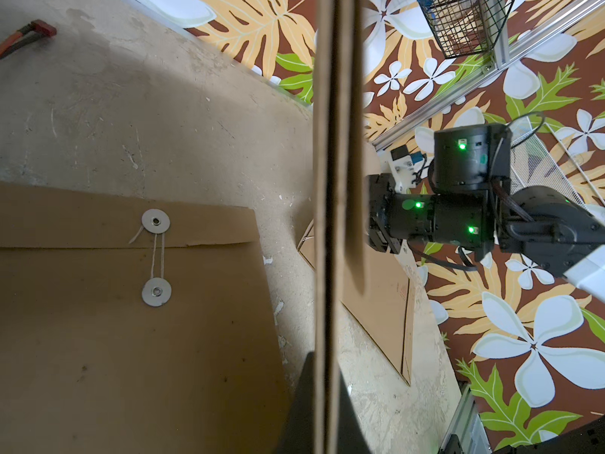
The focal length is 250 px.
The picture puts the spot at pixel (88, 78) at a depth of 27.1 centimetres.
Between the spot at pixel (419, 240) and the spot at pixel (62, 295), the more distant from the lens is the spot at pixel (419, 240).
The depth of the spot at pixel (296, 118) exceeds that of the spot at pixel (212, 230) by 22.8 centimetres.
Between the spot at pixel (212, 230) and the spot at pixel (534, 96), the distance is 81.4 centimetres.
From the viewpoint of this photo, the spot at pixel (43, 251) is 20.3 centimetres away.
